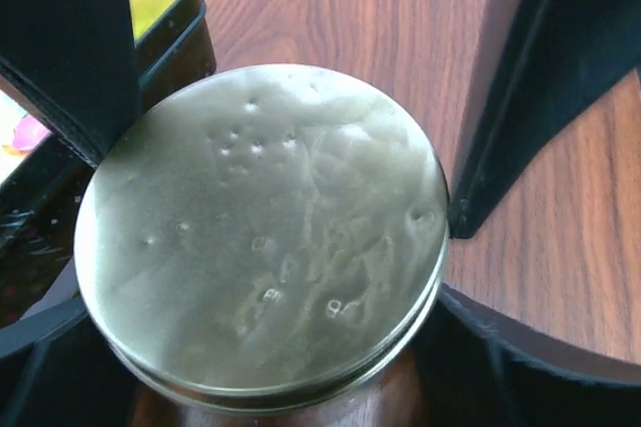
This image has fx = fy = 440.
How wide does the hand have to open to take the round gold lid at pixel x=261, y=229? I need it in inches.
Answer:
Maybe 3.1 in.
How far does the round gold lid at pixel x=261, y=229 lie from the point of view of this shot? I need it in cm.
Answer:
It's roughly 9.1 cm from the lens.
